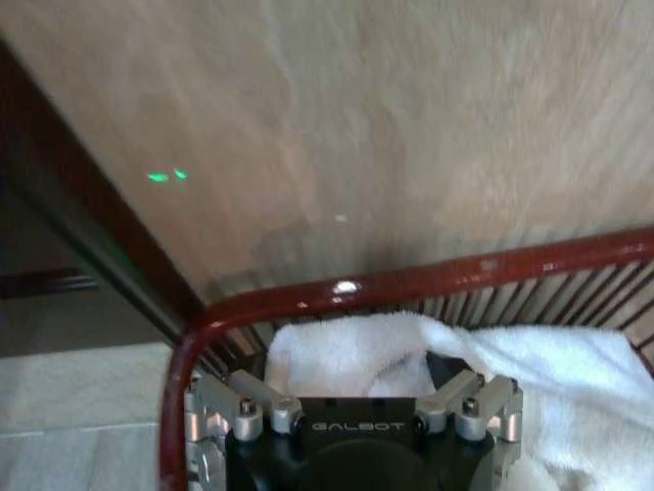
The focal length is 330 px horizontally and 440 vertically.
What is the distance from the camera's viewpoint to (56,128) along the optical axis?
0.17 meters

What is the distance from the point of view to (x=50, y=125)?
0.16 meters

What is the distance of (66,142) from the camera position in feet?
0.56

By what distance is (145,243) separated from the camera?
0.743 ft

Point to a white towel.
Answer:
[399,342]

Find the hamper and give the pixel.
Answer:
(337,292)
